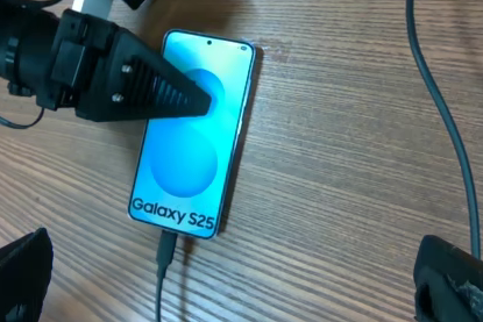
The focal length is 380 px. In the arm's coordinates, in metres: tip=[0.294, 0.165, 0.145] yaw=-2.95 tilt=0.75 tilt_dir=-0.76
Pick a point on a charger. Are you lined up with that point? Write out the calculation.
Charger: pixel (169, 253)
Where the gripper would land if it went straight down: (354, 207)
Offset right in the picture ≈ -0.137 m
Offset up in the picture ≈ -0.040 m
Picture right, in the arm's axes = (cos(yaw), sin(yaw)) = (cos(-2.95), sin(-2.95)) = (-0.982, -0.190)
Picture up, in the arm's axes = (-sin(yaw), cos(yaw)) = (0.190, -0.982)
Move = offset right * picture right + offset up * picture up = -0.137 * (-0.982, -0.190) + (-0.040) * (0.190, -0.982) = (0.127, 0.065) m
New position = tip + move = (0.294, 0.165) + (0.127, 0.065) = (0.421, 0.230) m
Length of the move = sqrt(0.127^2 + 0.065^2) = 0.143 m
Lined up (within 0.02 m)? 0.143 >= 0.02, so no
